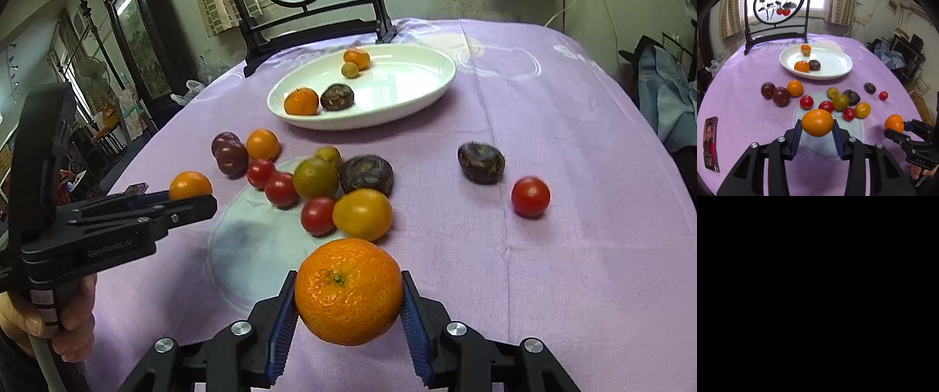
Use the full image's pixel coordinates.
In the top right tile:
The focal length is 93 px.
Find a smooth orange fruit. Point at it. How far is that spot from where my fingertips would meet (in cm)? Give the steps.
Where the fingertips would meet: pixel (816, 123), depth ≈ 13.1 cm
Smooth orange fruit: pixel (817, 123), depth ≈ 9.7 cm
Forward = object depth − fingertip depth = 9.7 − 13.1 = -3.4 cm
Right of the fingertips ≈ 0.1 cm
Down from the fingertips ≈ -0.9 cm
Straight-line distance = √(forward² + right² + down²) = √((-3.4)² + 0.1² + (-0.9)²) = 3.5 cm
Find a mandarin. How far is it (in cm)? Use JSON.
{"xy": [894, 123], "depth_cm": 11.4}
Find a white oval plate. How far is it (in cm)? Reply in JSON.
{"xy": [833, 60], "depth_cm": 34.0}
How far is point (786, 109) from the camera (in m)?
0.198
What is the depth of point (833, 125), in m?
0.110
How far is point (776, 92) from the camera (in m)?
0.179
